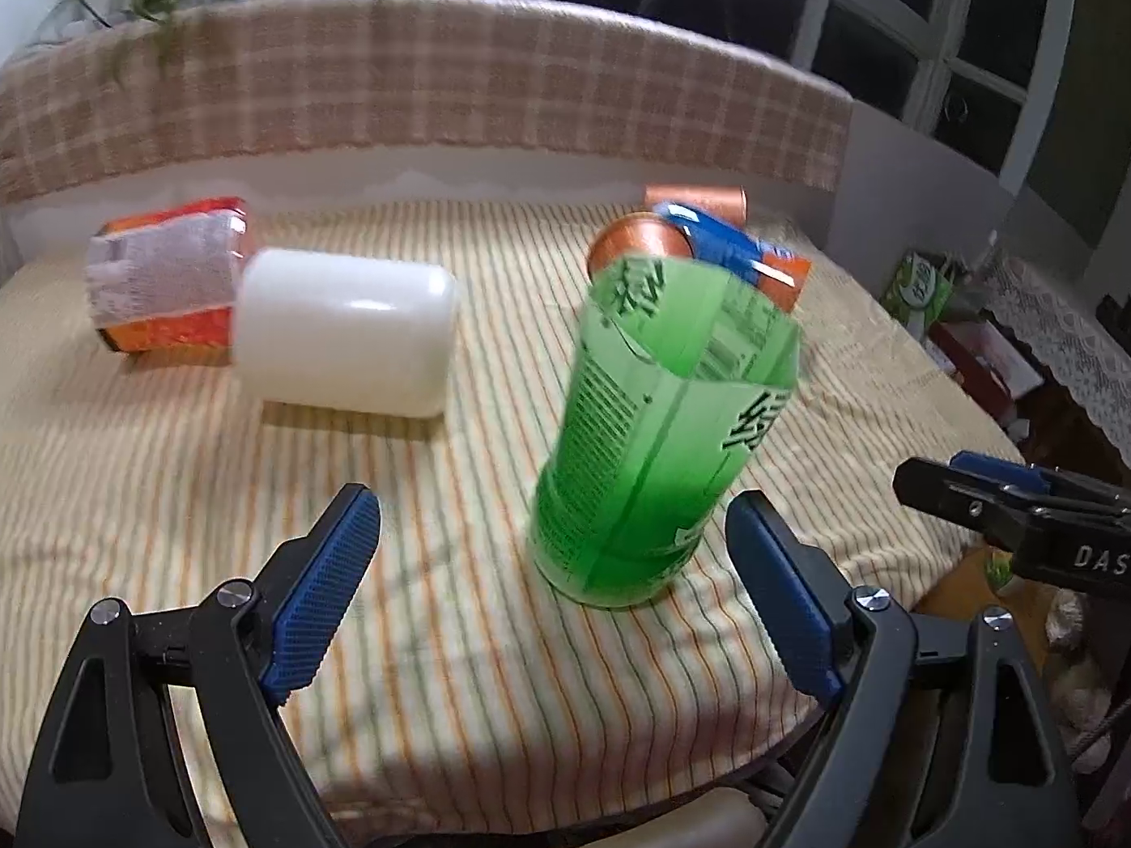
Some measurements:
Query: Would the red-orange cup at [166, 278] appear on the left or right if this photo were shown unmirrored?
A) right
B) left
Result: B)
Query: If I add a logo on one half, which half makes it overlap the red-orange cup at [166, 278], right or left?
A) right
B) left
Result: B)
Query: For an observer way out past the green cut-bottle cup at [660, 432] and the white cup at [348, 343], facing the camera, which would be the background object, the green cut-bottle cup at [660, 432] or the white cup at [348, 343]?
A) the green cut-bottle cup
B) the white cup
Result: A)
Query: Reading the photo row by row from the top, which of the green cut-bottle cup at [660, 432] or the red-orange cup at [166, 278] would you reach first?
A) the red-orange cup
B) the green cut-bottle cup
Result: A)
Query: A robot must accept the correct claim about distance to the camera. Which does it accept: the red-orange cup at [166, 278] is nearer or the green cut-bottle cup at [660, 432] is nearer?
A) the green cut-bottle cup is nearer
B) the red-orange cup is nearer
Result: A)
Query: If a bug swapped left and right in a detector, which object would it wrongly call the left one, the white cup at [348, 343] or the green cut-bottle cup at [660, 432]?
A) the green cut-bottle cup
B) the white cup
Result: A)
